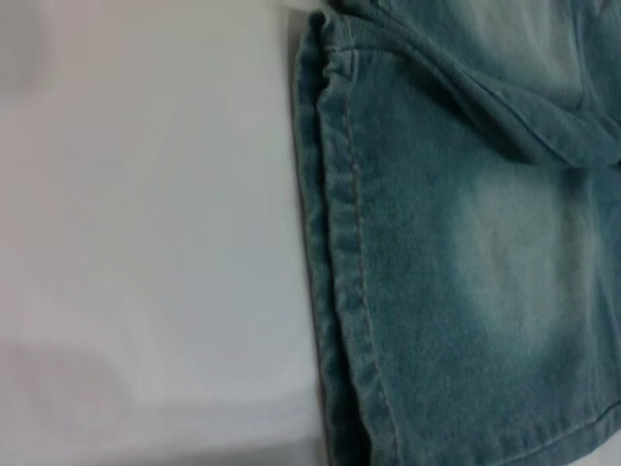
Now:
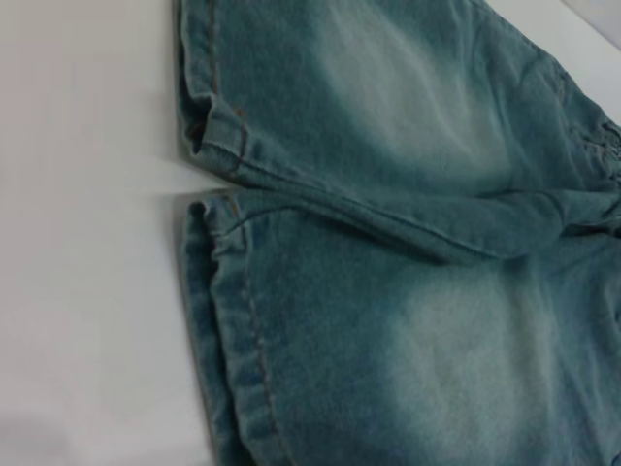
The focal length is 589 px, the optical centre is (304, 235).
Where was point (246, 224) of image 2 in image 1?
[355, 52]
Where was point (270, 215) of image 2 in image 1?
[373, 53]
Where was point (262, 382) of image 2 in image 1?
[354, 203]
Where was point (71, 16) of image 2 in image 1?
out of view
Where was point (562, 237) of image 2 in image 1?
[617, 168]
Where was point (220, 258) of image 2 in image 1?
[331, 75]
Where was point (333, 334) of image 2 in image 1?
[413, 185]
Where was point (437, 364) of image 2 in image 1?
[494, 247]
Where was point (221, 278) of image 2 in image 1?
[328, 95]
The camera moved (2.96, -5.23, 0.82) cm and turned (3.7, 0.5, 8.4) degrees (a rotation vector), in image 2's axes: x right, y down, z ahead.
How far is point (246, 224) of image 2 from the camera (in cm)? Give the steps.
Same point in image 1: (355, 52)
Lens distortion: small
Corrected for the turn = (355, 52) rotated by (-3.7, -0.5, -8.4) degrees = (325, 88)
Shift in y = 88 - 224 = -136 px
Pixels from centre = 88 - 235 = -147 px
Depth = (focal length · move down - pixels from centre · move ahead) / shift = (589 · (-5.23) - (-147) · 0.82) / (-136) = (-3080.47 - (-120.54)) / (-136) = -2959.93 / (-136) = 21.8 cm
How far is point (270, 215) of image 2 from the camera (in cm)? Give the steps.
Same point in image 1: (373, 53)
Lens distortion: small
Corrected for the turn = (373, 53) rotated by (-3.7, -0.5, -8.4) degrees = (343, 86)
Shift in y = 86 - 215 = -129 px
Pixels from centre = 86 - 235 = -149 px
Depth = (focal length · move down - pixels from centre · move ahead) / shift = (589 · (-5.23) - (-149) · 0.82) / (-129) = (-3080.47 - (-122.18)) / (-129) = -2958.29 / (-129) = 22.9 cm
